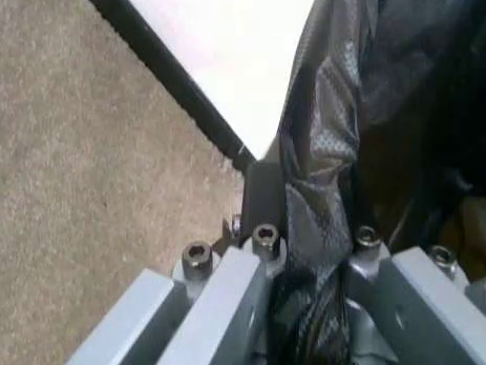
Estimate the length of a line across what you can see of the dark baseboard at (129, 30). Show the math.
Real size ≈ 4.2 cm
Edge pixels: (122, 37), (143, 20)
Apparent size = √((143 - 122)² + (37 - 20)²) = 27 px
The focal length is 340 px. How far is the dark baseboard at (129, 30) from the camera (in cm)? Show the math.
Depth = focal length × real size / apparent size = 340 × 4.2 / 27 = 52.9 cm
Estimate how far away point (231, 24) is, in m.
0.465
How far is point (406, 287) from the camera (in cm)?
7.6
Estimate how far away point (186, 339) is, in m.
0.065
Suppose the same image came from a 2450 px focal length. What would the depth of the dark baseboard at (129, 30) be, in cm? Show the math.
Depth = focal length × real size / apparent size = 2450 × 4.2 / 27 = 381.1 cm
